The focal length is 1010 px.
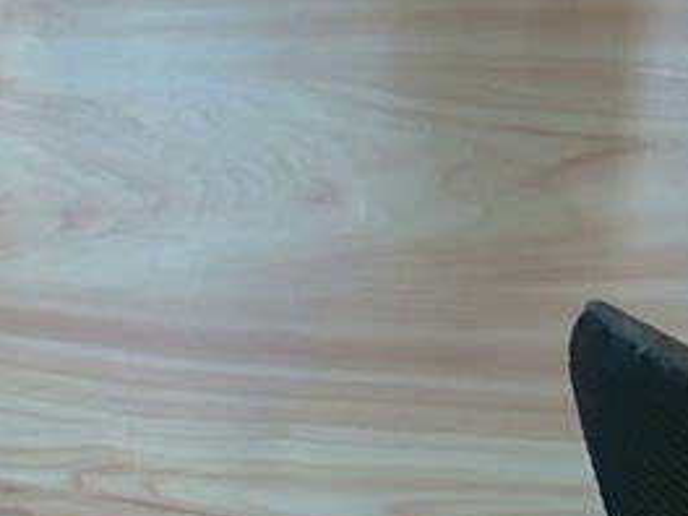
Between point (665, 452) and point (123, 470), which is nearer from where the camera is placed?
point (665, 452)

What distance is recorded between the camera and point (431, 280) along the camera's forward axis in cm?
27.5

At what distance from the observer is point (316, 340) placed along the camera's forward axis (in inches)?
11.28

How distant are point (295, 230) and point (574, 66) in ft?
0.28

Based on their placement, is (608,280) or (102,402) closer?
(608,280)

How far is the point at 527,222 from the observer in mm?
266

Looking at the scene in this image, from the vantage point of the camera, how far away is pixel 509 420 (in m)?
0.28

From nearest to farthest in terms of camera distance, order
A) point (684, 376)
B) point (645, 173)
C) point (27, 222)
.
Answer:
point (684, 376) → point (645, 173) → point (27, 222)

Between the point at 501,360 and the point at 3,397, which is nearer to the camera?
the point at 501,360

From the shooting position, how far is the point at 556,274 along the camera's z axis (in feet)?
0.88

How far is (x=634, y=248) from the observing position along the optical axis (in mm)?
263

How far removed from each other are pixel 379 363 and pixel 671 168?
0.09 metres

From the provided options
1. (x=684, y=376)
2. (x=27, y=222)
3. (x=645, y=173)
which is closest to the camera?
(x=684, y=376)

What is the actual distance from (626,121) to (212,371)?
0.13m

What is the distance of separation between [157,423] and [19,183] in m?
0.08

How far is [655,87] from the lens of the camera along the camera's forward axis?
0.819ft

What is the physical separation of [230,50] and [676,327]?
0.14 metres

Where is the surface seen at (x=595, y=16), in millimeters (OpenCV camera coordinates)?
(61, -59, 246)

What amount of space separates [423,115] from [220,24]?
5.8 cm

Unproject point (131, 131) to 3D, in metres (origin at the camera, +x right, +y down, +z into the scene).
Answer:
(-0.059, -0.035, 0.275)

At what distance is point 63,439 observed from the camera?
1.023 feet

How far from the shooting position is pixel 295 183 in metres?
0.27

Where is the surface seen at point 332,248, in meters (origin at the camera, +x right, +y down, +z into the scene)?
(-0.003, -0.003, 0.277)
